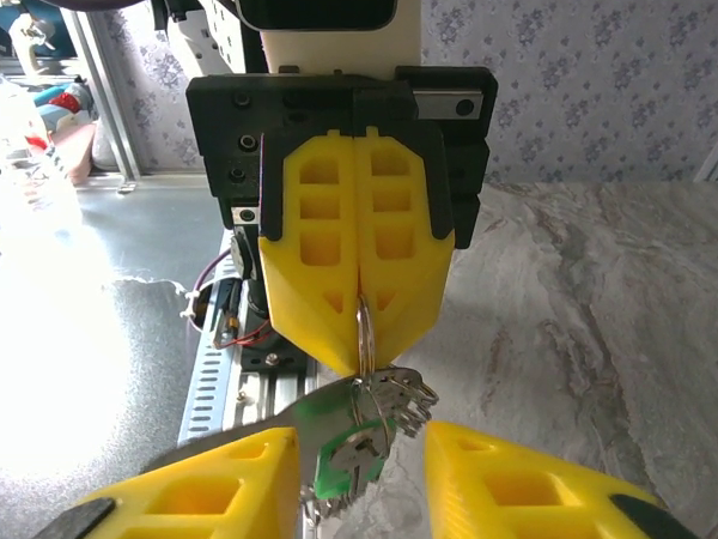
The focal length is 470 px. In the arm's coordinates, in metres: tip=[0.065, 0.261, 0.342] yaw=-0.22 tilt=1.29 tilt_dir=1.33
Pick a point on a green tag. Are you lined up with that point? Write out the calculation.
Green tag: at (338, 461)
Going straight down, the gripper lands: below the picture
Offset right in the picture ≈ -0.005 m
Offset up in the picture ≈ 0.009 m
Picture right, in the arm's axes = (cos(yaw), sin(yaw)) = (cos(-0.22), sin(-0.22)) = (0.976, -0.218)
Picture up, in the arm's axes = (-sin(yaw), cos(yaw)) = (0.218, 0.976)
Move = offset right · picture right + offset up · picture up = -0.005 · (0.976, -0.218) + 0.009 · (0.218, 0.976) = (-0.003, 0.010) m
Goal = tip + move = (0.065, 0.261) + (-0.003, 0.010) = (0.062, 0.271) m
Length of the move = √((-0.003)² + 0.010²) = 0.010 m
Lined up (within 0.02 m)? 0.010 < 0.02, so yes
